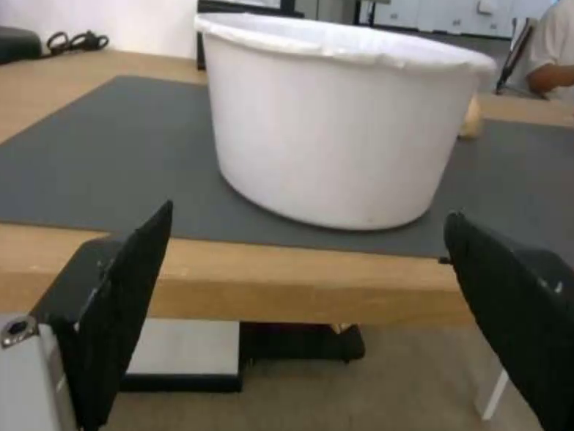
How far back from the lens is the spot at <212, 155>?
34.7 centimeters
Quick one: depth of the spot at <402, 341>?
140.7 centimeters
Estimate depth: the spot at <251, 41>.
20.4 centimeters
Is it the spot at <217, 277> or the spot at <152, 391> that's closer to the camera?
The spot at <217, 277>
